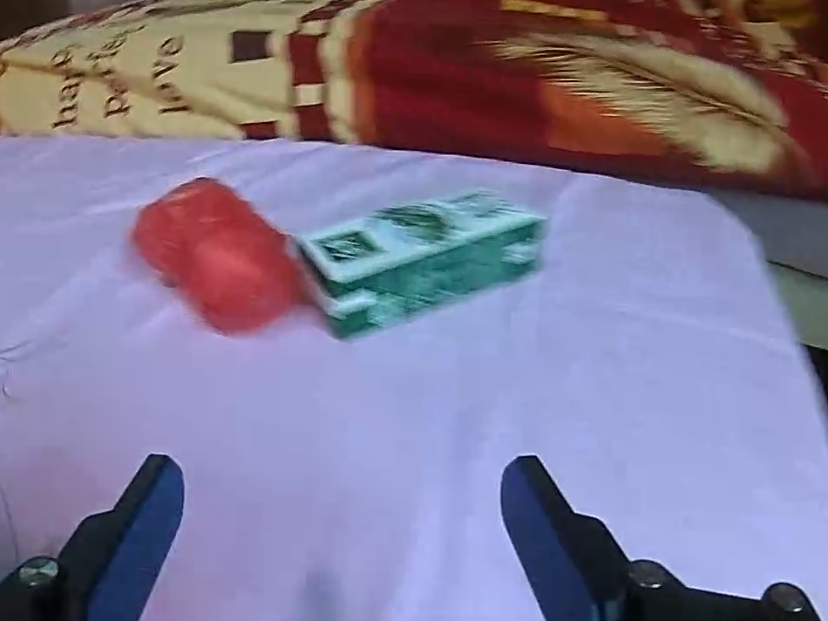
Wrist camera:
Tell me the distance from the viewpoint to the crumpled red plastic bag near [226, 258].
27.1 centimeters
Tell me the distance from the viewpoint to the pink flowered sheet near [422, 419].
22.9 centimeters
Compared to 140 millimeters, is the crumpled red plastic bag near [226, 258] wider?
no
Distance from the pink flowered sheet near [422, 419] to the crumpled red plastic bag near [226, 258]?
12.8 centimeters
